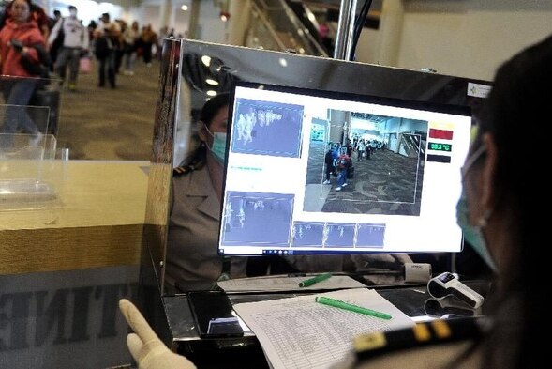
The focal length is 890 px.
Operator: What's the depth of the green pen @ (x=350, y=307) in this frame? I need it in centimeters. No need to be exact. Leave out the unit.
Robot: 155
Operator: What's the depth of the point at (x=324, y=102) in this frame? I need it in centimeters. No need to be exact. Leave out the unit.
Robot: 159
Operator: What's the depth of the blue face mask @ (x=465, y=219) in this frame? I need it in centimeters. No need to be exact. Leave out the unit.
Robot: 118
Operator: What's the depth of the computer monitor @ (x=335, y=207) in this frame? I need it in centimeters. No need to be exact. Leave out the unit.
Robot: 162
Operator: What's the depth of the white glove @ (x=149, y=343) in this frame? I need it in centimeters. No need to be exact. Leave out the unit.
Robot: 134
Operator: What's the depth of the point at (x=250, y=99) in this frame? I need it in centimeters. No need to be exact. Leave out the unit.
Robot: 154
